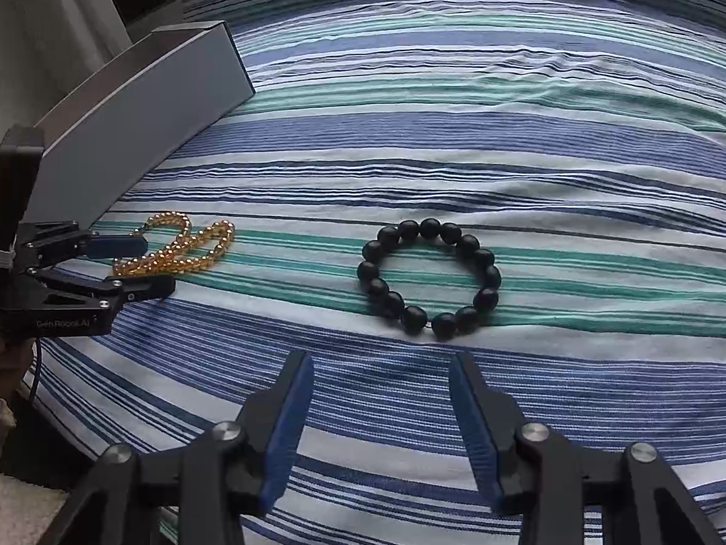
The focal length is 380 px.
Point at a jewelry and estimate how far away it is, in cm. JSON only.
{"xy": [444, 325], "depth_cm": 17.7}
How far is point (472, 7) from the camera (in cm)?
44.5
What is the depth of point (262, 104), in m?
0.368
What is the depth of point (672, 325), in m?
0.149
